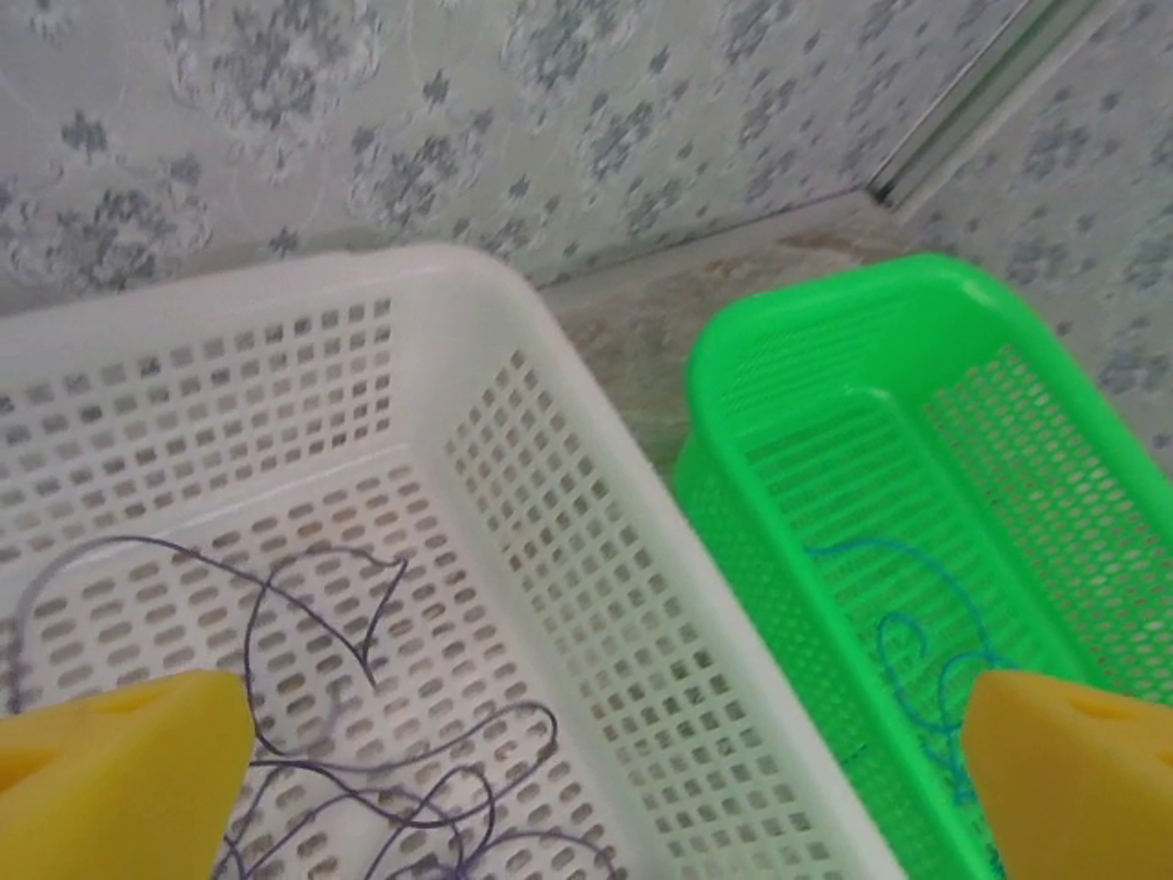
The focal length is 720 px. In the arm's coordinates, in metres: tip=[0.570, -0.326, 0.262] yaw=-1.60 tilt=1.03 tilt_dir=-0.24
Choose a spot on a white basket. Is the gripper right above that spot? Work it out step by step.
White basket: at (393, 402)
Where the gripper would land: (407, 820)
Error right in the picture ≈ -0.033 m
Error up in the picture ≈ 0.165 m
Picture right, in the arm's axes = (cos(yaw), sin(yaw)) = (cos(-1.60), sin(-1.60)) = (-0.029, -1.000)
Picture up, in the arm's axes = (-sin(yaw), cos(yaw)) = (1.000, -0.029)
Move = error right × picture right + error up × picture up = -0.033 × (-0.029, -1.000) + 0.165 × (1.000, -0.029) = (0.166, 0.028) m
Goal = tip + move = (0.570, -0.326) + (0.166, 0.028) = (0.736, -0.298) m
Length of the move = √(0.166² + 0.028²) = 0.168 m
Lined up (within 0.02 m)? 0.168 ≥ 0.02, so no
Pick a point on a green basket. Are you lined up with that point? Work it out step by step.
Green basket: at (919, 495)
Where the gripper would land: (407, 820)
Error right in the picture ≈ 0.294 m
Error up in the picture ≈ 0.192 m
Picture right, in the arm's axes = (cos(yaw), sin(yaw)) = (cos(-1.60), sin(-1.60)) = (-0.029, -1.000)
Picture up, in the arm's axes = (-sin(yaw), cos(yaw)) = (1.000, -0.029)
Move = error right × picture right + error up × picture up = 0.294 × (-0.029, -1.000) + 0.192 × (1.000, -0.029) = (0.183, -0.300) m
Goal = tip + move = (0.570, -0.326) + (0.183, -0.300) = (0.753, -0.626) m
Length of the move = √(0.183² + (-0.300)²) = 0.351 m
Lined up (within 0.02 m)? 0.351 ≥ 0.02, so no
